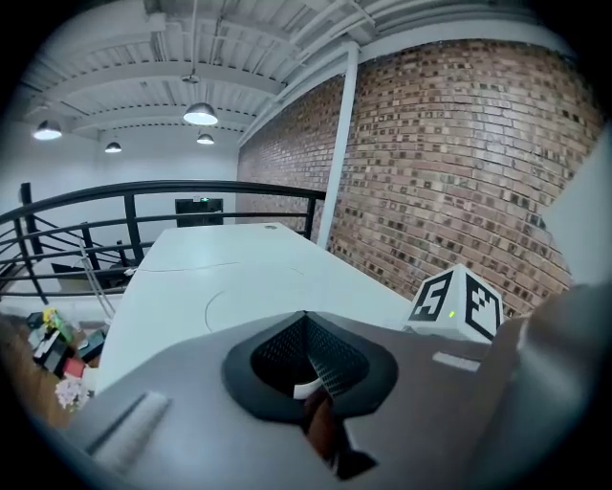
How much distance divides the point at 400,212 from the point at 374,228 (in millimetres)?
228

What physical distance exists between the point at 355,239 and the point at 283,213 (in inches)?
26.37

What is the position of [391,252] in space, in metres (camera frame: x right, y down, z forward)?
(0.619, 0.078, 0.944)

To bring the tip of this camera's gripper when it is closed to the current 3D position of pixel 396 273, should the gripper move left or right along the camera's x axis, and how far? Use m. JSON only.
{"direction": "right", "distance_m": 0.643}

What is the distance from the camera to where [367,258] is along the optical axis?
1112 mm

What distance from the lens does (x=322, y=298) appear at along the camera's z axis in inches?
11.72

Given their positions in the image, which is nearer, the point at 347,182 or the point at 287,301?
the point at 287,301

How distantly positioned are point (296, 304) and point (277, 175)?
7.995ft

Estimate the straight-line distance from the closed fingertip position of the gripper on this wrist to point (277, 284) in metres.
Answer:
0.227

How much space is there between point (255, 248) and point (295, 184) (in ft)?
5.373

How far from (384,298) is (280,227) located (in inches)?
23.59

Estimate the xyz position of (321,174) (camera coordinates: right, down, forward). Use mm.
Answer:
(179, -718, 1468)

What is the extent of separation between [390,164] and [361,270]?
2.819 feet

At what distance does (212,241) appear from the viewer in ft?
1.580

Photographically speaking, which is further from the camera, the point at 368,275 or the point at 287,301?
the point at 368,275

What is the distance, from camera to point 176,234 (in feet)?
1.571

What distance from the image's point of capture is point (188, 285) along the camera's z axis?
25.7 centimetres

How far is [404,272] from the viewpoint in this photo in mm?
868

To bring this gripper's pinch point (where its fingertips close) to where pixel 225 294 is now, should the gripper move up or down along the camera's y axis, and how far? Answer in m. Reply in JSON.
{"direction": "down", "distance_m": 0.055}

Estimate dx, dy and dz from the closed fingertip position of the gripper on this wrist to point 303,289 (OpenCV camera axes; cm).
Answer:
(-1.1, 5.6, 20.8)

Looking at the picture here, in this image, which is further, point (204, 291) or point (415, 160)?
point (415, 160)

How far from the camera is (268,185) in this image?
1048mm

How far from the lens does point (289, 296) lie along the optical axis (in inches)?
11.43

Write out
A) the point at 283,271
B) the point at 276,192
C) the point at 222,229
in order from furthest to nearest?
the point at 276,192 > the point at 222,229 > the point at 283,271

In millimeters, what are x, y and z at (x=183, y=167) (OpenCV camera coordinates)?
(-4347, -2618, 3910)

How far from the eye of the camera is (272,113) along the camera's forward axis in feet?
7.642

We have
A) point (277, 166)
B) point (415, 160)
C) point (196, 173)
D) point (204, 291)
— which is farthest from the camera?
point (196, 173)
